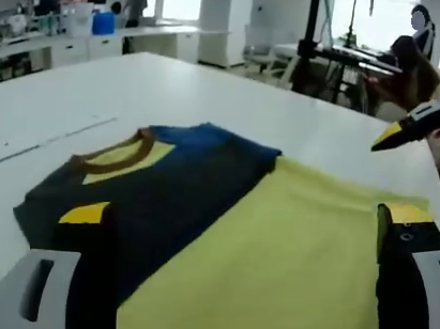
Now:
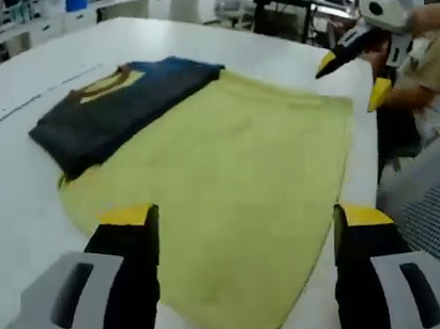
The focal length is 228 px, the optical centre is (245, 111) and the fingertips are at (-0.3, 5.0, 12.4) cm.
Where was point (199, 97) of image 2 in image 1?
[252, 203]
